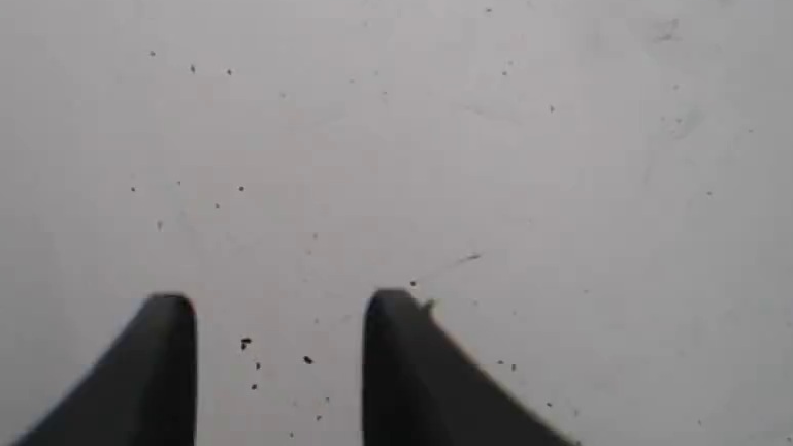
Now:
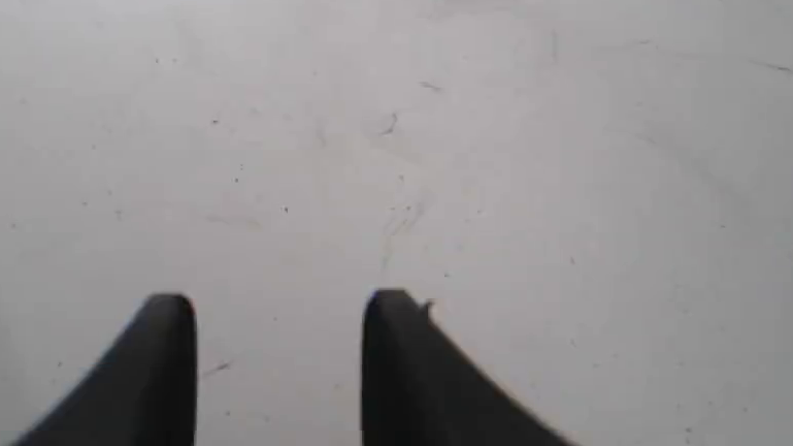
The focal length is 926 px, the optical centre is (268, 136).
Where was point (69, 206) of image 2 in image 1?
[336, 83]
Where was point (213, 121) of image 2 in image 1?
[486, 10]
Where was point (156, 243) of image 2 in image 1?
[418, 128]
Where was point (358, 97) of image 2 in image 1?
out of view
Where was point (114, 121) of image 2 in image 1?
[387, 0]
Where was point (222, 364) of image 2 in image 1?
[472, 256]
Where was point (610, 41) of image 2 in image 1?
out of view
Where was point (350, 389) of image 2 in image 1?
[597, 296]
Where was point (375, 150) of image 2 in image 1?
[649, 56]
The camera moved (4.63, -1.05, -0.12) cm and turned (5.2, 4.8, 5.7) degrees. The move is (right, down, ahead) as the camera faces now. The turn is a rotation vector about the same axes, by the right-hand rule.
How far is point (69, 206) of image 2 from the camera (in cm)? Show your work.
In image 1: (336, 83)
Lens distortion: small
Without the rotation = (336, 83) rotated by (-5.2, -4.8, -5.7) degrees = (257, 164)
Disparity in x = 257 - 69 = 188 px
Pixels from centre = 257 - 268 = -11 px
Depth = (focal length · move right - pixels from centre · move ahead) / disparity = (926 · 4.63 - (-11) · (-0.12)) / 188 = (4287.38 - 1.32) / 188 = 4286.06 / 188 = 22.8 cm
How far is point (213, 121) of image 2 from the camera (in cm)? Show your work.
In image 1: (486, 10)
Lens distortion: small
Without the rotation = (486, 10) rotated by (-5.2, -4.8, -5.7) degrees = (395, 79)
Disparity in x = 395 - 213 = 182 px
Pixels from centre = 395 - 268 = 127 px
Depth = (focal length · move right - pixels from centre · move ahead) / disparity = (926 · 4.63 - 127 · (-0.12)) / 182 = (4287.38 - (-15.24)) / 182 = 4302.62 / 182 = 23.6 cm
